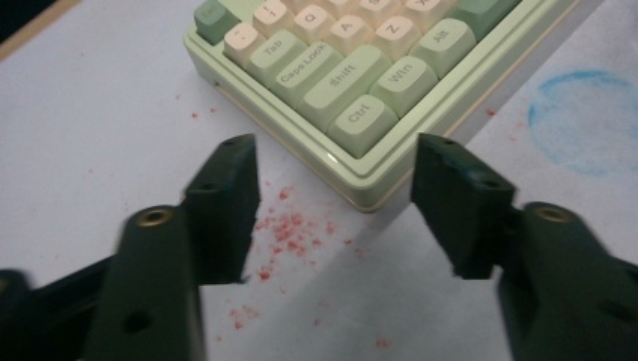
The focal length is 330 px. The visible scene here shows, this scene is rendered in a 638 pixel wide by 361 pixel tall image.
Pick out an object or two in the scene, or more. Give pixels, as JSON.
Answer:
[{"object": "Ctrl key", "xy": [363, 118]}, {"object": "smudged blue ring", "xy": [584, 119]}]

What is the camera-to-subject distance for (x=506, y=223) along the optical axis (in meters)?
0.08

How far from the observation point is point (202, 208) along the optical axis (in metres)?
0.08

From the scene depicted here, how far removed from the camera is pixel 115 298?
0.06 metres
